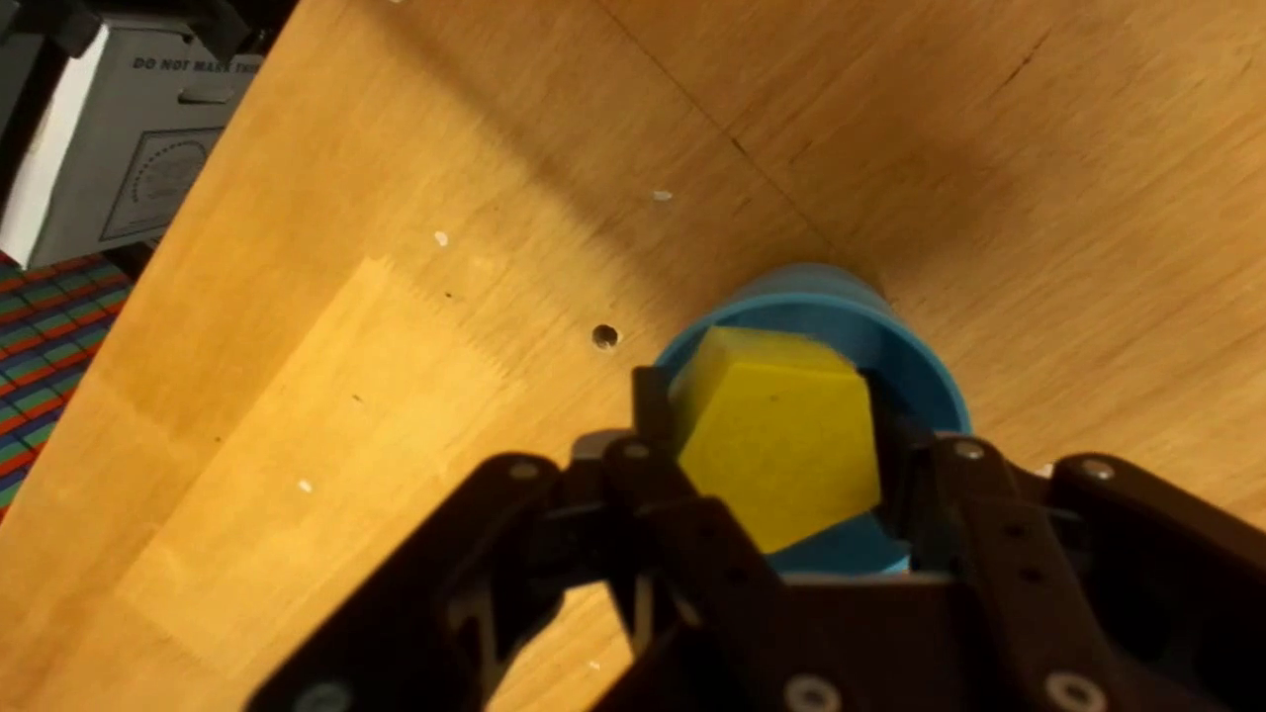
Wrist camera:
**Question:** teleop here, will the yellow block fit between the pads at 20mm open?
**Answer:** no

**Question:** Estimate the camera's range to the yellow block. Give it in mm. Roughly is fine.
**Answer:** about 140mm

